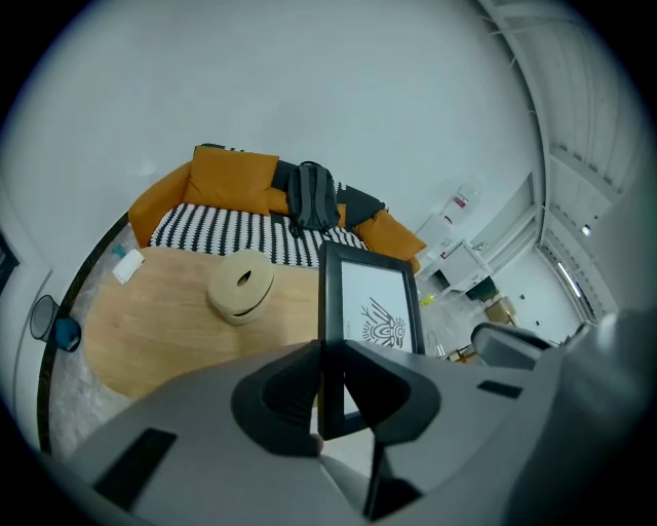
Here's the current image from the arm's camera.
is the point at (281, 212) more distant from the lens than the point at (299, 308)
=> yes
The point at (392, 271) or the point at (277, 150), which one's closer?
=> the point at (392, 271)
What distance separates the point at (429, 227) from the point at (453, 341)?
=> 1.453 metres
i need the depth for the point at (453, 341)
=> 1.524 metres
is the point at (429, 227) further away than 0.7 metres from cam
=> yes
Please tell me the depth of the point at (446, 345) as seen from the camera.
=> 1.409 metres
